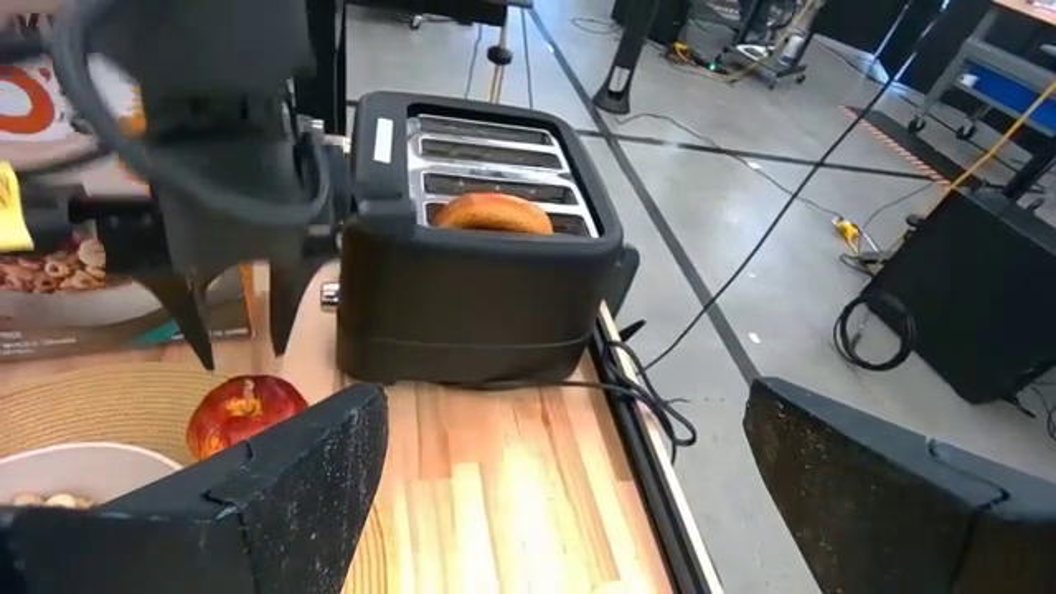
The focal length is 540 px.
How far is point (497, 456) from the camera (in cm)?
45.1
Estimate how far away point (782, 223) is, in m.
2.732
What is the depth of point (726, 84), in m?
4.235
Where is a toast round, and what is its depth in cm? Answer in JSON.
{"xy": [492, 213], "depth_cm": 41.1}
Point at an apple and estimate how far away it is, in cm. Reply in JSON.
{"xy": [248, 414], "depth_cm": 33.5}
